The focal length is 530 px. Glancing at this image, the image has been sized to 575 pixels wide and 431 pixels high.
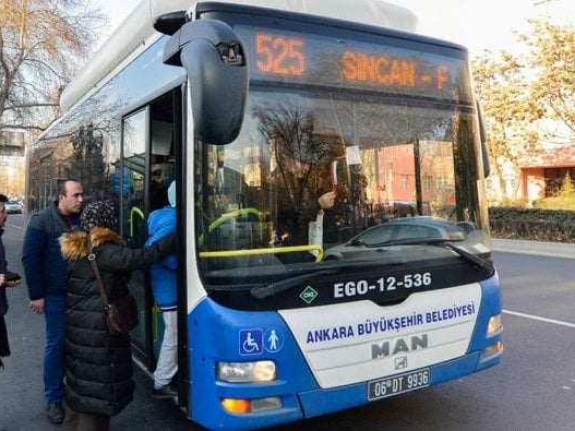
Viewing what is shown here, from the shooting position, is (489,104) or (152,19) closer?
(152,19)

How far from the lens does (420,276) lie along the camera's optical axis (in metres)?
3.38

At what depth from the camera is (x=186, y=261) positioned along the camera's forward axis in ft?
9.94

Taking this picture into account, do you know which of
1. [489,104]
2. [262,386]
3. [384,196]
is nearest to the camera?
[262,386]

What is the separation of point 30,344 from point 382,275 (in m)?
4.79

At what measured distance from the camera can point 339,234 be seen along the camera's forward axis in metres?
3.21

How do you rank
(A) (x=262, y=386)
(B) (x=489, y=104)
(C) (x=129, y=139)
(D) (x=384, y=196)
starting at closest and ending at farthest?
1. (A) (x=262, y=386)
2. (D) (x=384, y=196)
3. (C) (x=129, y=139)
4. (B) (x=489, y=104)

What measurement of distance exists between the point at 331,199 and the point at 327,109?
545 millimetres

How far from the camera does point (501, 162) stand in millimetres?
31361

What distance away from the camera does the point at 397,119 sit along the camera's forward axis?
349 cm

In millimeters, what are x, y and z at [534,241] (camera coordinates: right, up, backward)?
(8765, -931, -19137)

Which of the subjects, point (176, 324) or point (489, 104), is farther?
point (489, 104)

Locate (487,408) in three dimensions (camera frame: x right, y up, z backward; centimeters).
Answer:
(157, -153, -423)

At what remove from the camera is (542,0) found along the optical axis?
33.8 metres

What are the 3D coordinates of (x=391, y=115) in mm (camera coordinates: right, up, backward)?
(672, 653, -3458)

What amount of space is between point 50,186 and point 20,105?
2500 cm

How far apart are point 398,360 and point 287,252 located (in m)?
1.00

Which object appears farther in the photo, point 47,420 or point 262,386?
point 47,420

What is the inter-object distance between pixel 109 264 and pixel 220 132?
1148 mm

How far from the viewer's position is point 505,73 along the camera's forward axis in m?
25.9

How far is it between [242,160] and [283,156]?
0.25 meters

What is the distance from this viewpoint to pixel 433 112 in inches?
144

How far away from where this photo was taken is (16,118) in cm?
2954
